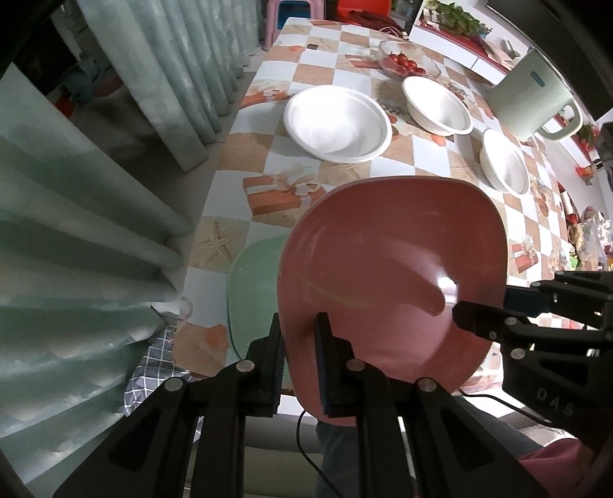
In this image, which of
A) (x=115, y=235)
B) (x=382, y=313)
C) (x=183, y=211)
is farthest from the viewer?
(x=183, y=211)

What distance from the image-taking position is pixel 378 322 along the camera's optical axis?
5.07 inches

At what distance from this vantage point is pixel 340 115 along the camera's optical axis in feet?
0.911

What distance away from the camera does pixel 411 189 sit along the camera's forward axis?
10.1 centimetres

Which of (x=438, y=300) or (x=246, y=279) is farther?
(x=246, y=279)

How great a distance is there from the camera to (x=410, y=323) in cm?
13.2

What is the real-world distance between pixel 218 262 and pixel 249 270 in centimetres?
4.8

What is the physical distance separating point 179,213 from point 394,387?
2.988 ft

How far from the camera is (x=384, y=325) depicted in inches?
5.10

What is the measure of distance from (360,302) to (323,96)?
0.269 meters

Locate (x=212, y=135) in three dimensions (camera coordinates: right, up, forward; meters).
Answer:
(-0.357, 0.509, 0.810)

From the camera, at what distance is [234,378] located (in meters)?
0.068

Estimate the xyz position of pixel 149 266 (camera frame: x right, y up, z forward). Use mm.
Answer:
(-502, -17, 667)

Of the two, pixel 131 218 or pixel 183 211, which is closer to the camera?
pixel 131 218

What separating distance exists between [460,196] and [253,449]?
803 mm

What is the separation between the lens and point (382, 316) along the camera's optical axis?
0.129 m

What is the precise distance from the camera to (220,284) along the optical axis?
243mm

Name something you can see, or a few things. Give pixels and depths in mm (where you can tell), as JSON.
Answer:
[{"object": "checked tablecloth", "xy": [345, 169], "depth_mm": 273}, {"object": "pink plate", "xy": [383, 268], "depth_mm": 124}, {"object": "green plate", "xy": [253, 291], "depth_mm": 221}, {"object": "pale green container", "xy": [536, 100]}]
